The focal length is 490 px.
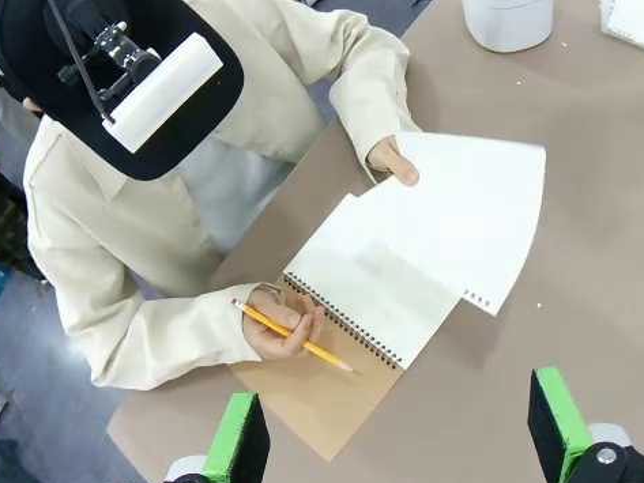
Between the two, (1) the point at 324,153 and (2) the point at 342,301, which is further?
(1) the point at 324,153

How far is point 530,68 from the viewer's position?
64.3 cm

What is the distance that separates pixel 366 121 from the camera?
0.608 meters

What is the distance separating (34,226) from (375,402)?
0.463 meters

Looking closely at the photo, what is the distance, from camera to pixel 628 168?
545 millimetres

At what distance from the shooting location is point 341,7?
6.745ft

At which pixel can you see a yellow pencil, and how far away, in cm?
[324,354], 54.1 cm

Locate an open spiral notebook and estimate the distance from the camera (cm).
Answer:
(356,300), 59.0 cm

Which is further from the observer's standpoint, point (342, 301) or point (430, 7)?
point (430, 7)

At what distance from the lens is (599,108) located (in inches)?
23.11

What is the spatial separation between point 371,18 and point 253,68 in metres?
1.592

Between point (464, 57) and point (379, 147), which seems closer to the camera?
point (379, 147)

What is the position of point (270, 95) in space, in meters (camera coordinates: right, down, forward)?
(-0.071, -0.196, 0.645)

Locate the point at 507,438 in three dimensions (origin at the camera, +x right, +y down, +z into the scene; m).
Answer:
(0.198, 0.214, 0.479)

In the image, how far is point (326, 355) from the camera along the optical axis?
540 mm

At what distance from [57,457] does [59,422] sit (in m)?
0.138

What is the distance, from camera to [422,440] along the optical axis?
19.94 inches

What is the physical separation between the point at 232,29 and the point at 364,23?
0.722 ft

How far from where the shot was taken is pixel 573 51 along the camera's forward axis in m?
0.633
